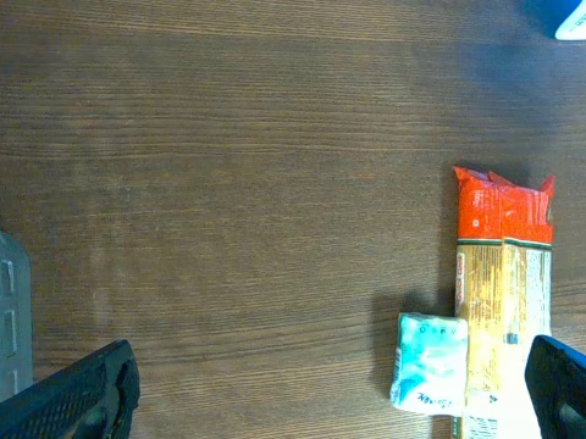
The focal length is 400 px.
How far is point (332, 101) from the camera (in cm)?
35.4
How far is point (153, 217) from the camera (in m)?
0.315
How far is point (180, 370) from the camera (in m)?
0.306
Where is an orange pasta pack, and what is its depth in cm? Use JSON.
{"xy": [506, 224], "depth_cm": 33.1}
